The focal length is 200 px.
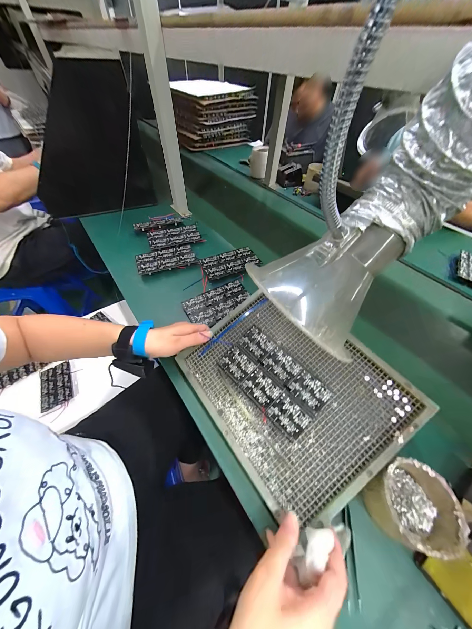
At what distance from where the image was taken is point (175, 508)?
0.390 meters

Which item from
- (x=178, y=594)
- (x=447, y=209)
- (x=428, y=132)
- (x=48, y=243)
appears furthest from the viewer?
(x=48, y=243)

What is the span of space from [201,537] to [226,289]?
0.476 m

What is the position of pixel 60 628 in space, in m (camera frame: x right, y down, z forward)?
(-0.139, 0.250, 0.161)

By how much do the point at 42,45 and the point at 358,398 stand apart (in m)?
2.183

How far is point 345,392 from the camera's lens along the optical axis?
294 millimetres

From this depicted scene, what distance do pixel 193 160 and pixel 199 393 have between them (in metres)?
1.203

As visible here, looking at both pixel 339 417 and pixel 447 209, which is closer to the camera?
pixel 447 209

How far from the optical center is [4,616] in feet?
0.467

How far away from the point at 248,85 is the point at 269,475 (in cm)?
146.0

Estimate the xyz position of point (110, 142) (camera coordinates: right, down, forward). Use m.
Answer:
(-0.322, -0.441, 0.520)

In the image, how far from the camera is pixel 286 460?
0.278 m

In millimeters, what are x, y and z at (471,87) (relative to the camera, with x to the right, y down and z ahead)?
(146, -141, 125)

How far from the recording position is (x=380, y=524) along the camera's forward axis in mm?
264

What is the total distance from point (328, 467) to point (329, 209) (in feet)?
1.005

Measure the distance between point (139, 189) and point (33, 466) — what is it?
919 millimetres

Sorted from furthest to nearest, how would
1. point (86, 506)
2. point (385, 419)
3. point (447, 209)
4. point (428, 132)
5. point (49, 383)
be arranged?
point (49, 383) > point (385, 419) > point (86, 506) > point (447, 209) > point (428, 132)

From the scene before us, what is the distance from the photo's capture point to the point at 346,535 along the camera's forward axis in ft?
0.815

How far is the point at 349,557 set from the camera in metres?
0.254

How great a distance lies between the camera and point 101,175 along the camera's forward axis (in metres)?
0.638

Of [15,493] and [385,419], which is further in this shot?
[385,419]

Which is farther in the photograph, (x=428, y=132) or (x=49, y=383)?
(x=49, y=383)

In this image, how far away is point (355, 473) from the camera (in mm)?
257
